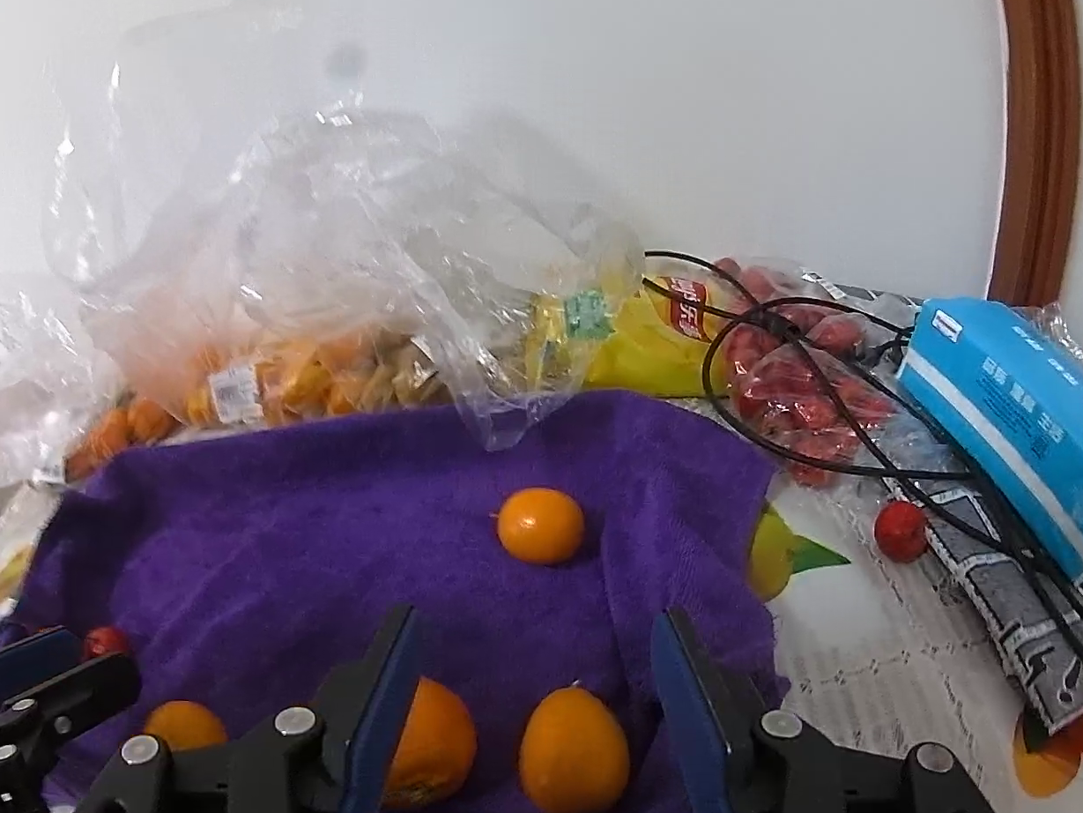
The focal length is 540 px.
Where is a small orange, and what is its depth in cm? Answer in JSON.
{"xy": [541, 524], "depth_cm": 21.4}
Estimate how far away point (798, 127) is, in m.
0.31
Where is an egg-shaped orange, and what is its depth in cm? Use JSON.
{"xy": [574, 753], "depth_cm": 13.6}
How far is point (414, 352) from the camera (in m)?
0.32
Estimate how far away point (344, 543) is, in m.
0.25
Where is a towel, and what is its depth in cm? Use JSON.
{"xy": [316, 533], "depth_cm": 25.6}
